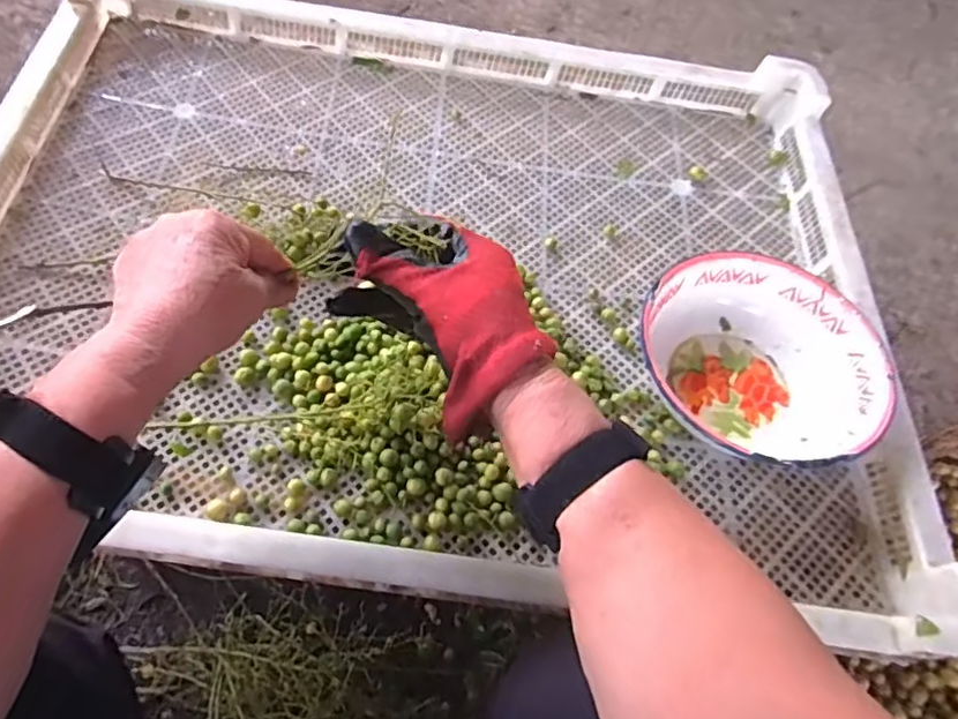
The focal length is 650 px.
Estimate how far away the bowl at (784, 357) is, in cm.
54.3
